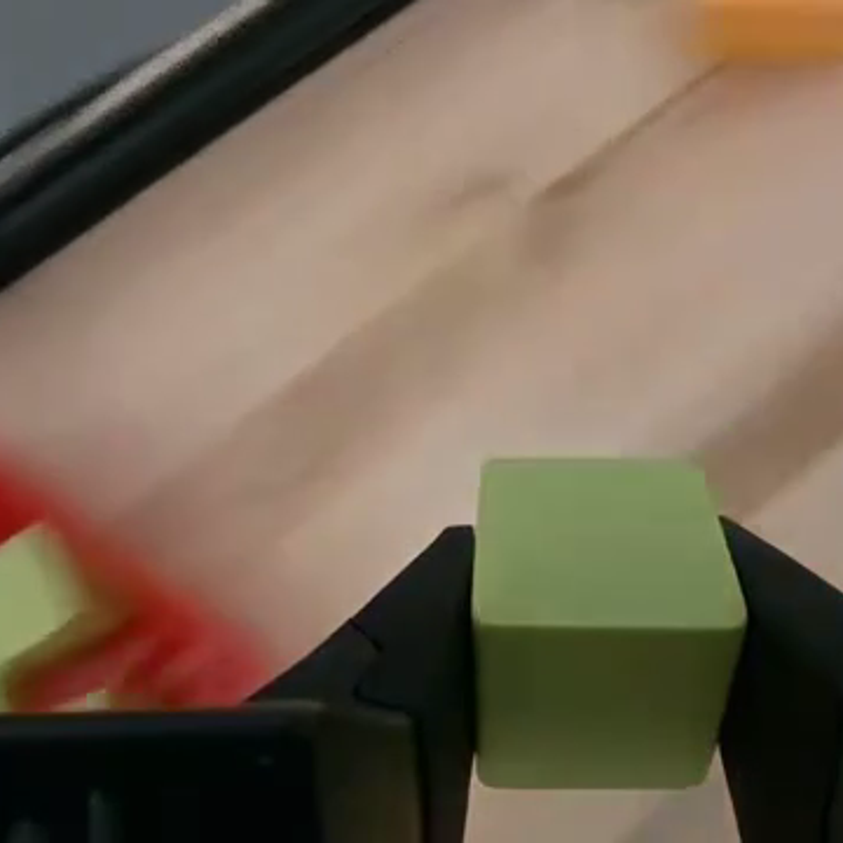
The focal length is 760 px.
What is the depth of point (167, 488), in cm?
24.8
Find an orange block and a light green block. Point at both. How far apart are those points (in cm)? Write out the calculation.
Orange block: pixel (809, 33), depth ≈ 26.6 cm
Light green block: pixel (610, 619), depth ≈ 7.9 cm
Difference in the image plane ≈ 18.7 cm
Depth difference = 26.6 − 7.9 = 18.7 cm
Distance = √(difference in the image plane² + depth difference²) = √(18.7² + 18.7²) = 26.4 cm
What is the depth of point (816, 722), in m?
0.066
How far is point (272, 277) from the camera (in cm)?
26.5
